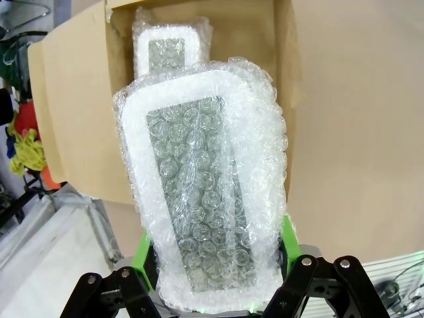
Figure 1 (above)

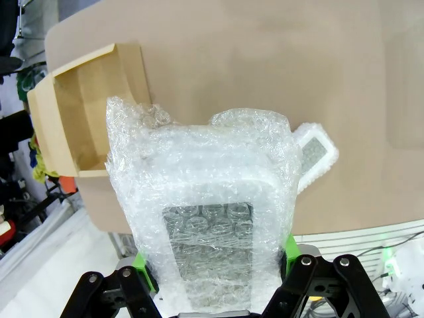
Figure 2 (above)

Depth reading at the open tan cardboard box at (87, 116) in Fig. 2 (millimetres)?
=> 517 millimetres
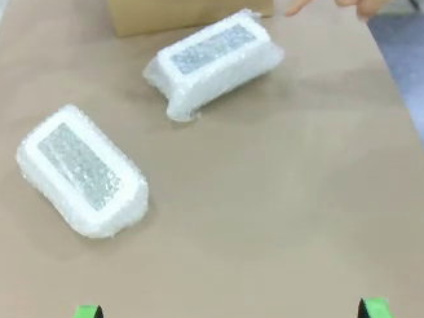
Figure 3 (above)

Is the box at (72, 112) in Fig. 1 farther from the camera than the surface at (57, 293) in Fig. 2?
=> Nope
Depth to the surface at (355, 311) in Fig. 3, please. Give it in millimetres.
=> 427 millimetres
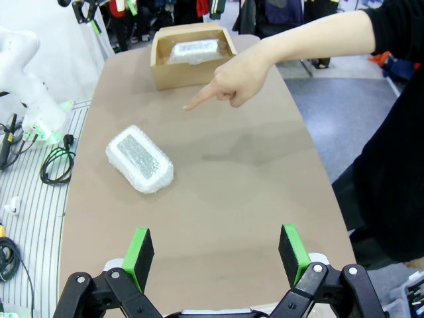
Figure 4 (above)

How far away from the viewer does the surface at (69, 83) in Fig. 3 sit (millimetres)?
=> 644 millimetres
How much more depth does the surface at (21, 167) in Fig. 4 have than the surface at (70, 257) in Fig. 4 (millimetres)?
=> 308 millimetres
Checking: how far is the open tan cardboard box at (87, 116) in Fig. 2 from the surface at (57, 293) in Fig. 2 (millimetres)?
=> 1377 millimetres
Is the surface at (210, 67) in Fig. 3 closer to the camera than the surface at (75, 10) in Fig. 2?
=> Yep
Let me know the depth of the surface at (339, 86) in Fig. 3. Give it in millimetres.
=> 601 millimetres
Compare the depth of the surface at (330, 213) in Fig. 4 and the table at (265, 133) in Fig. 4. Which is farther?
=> The table at (265, 133) in Fig. 4
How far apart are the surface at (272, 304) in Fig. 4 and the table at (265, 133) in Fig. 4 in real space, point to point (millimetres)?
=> 381 millimetres
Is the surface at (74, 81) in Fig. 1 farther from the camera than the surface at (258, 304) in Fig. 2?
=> Yep
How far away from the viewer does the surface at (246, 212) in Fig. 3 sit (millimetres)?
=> 503 millimetres
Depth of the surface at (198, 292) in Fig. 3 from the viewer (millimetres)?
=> 453 millimetres
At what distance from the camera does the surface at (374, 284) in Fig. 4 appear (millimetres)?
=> 1089 millimetres
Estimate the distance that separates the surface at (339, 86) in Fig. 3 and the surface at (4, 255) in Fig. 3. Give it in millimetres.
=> 464 millimetres
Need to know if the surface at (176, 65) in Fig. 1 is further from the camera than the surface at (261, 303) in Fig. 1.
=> Yep
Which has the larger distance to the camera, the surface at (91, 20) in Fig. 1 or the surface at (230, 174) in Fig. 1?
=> The surface at (91, 20) in Fig. 1
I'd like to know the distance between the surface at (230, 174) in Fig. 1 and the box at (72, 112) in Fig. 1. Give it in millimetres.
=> 245 millimetres
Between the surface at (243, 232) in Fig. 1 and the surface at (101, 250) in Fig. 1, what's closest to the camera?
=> The surface at (243, 232) in Fig. 1
